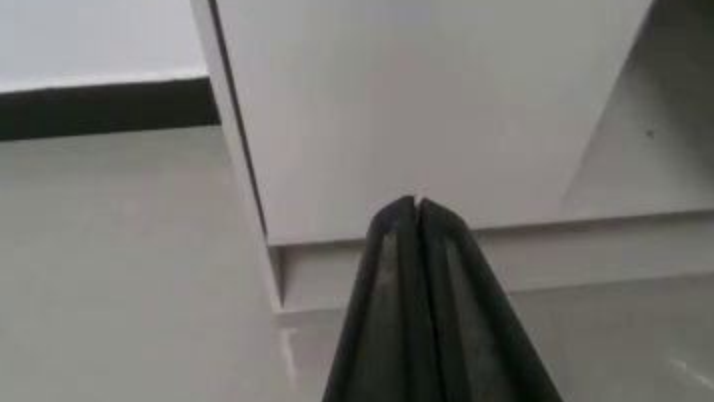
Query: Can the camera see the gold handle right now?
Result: no
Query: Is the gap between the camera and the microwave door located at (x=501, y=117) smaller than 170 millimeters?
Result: not found
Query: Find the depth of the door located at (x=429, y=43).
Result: roughly 353 millimeters
